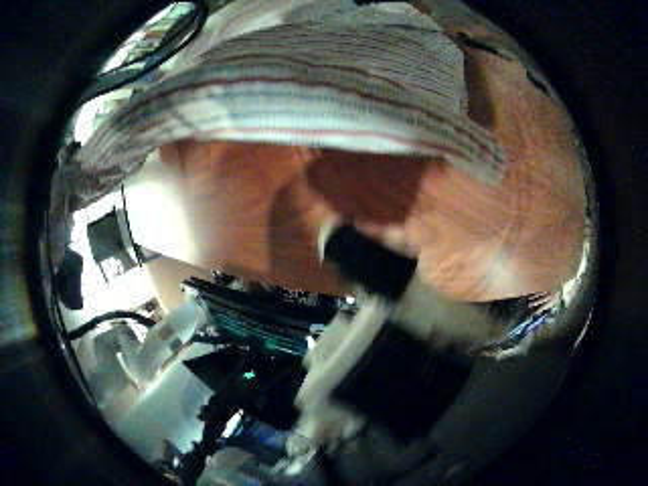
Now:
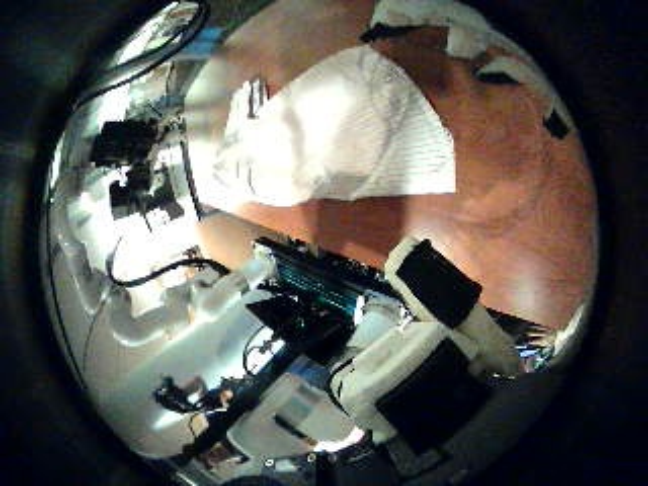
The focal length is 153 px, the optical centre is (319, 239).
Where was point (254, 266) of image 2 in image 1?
[184, 313]
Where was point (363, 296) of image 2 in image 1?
[312, 335]
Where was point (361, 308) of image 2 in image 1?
[316, 351]
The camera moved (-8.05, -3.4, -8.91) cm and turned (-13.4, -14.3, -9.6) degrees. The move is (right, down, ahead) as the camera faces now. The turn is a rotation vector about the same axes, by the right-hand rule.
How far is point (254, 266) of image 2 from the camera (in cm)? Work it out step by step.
Match in image 1: (184, 313)
Lens distortion: too large to triangulate
Depth by eye ≈ 52.9 cm
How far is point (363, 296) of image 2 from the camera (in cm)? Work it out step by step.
Match in image 1: (312, 335)
Lens distortion: too large to triangulate
Depth by eye ≈ 36.7 cm
